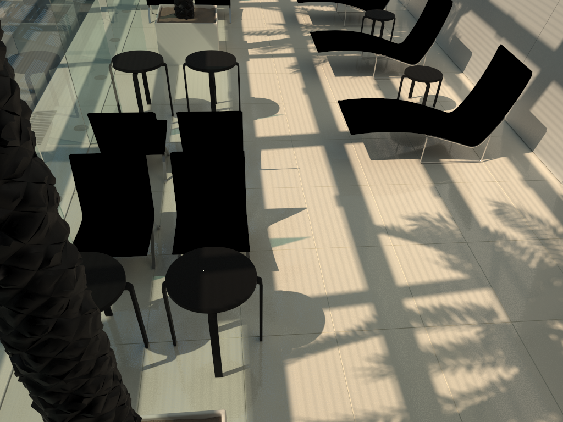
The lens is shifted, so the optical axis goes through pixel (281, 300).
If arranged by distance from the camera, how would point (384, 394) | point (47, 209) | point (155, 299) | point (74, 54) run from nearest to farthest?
point (47, 209) → point (384, 394) → point (155, 299) → point (74, 54)

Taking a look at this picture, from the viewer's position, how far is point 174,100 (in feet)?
23.9

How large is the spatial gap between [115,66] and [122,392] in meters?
5.93

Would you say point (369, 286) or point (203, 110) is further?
point (203, 110)

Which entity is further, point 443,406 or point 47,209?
point 443,406

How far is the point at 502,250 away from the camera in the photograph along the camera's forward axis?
508 centimetres

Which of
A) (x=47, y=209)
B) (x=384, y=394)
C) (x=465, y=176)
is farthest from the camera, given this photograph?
(x=465, y=176)

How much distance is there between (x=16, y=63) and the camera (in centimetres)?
421

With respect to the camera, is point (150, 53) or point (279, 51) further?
point (279, 51)

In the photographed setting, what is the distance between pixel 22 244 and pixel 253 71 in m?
8.06

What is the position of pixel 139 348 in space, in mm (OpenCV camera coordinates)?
(-1196, 410, 4049)

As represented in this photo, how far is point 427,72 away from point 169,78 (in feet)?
13.3

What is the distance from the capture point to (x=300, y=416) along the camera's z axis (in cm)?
366

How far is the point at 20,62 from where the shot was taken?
4.30m

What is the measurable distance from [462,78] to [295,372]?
680 cm

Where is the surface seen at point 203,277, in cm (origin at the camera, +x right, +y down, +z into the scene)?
(-58, -17, 356)

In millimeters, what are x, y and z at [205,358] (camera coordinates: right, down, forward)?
(-631, 488, 4003)

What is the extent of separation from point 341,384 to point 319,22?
8.91 m

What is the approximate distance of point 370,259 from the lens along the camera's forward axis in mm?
4921

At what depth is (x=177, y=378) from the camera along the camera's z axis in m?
3.86

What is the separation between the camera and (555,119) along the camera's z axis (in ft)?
20.4

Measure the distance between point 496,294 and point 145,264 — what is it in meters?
3.44

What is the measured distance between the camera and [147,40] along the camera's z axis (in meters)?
8.93
